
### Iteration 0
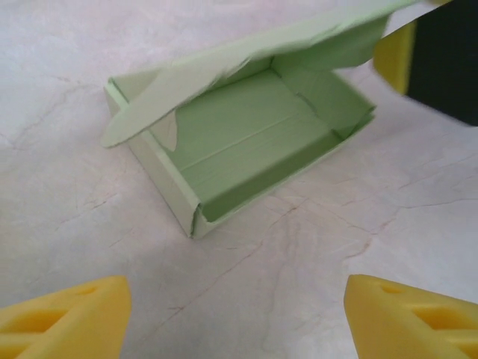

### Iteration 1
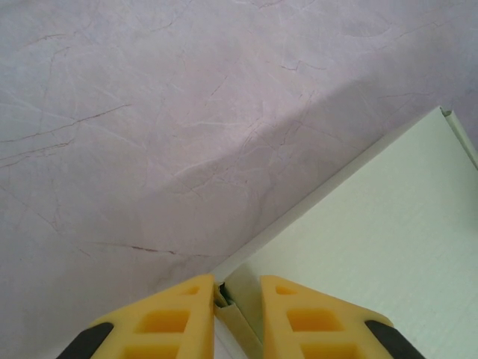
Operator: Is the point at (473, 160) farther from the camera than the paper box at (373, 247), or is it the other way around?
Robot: The point at (473, 160).
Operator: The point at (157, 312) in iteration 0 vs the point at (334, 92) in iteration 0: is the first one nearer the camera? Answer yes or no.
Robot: Yes.
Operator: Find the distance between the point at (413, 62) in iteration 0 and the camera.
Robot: 14.0 cm.
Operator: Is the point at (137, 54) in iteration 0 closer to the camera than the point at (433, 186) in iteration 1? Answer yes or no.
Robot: No.
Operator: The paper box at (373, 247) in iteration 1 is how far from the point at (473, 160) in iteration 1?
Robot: 8.7 cm.
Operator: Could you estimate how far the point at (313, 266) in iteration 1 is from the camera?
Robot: 10.2 cm.
